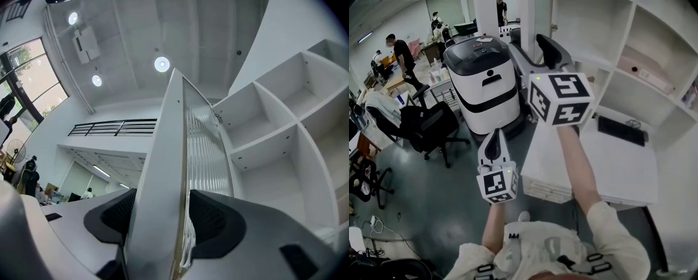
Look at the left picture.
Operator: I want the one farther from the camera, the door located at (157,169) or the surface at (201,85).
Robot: That would be the surface at (201,85).
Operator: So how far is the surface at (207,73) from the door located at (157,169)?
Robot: The distance is about 4.59 meters.
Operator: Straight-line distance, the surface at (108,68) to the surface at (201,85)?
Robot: Roughly 4.15 meters in a straight line.
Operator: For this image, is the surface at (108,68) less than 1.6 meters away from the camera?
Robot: no
